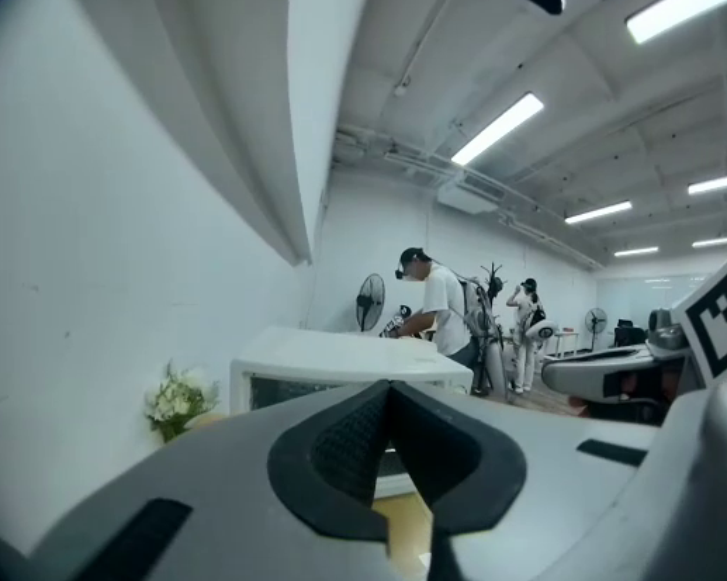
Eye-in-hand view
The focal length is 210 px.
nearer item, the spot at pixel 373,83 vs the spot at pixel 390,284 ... the spot at pixel 373,83
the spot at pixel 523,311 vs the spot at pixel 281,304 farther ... the spot at pixel 523,311
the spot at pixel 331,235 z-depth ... 3.10 m
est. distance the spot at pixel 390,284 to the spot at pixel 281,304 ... 1.88 m
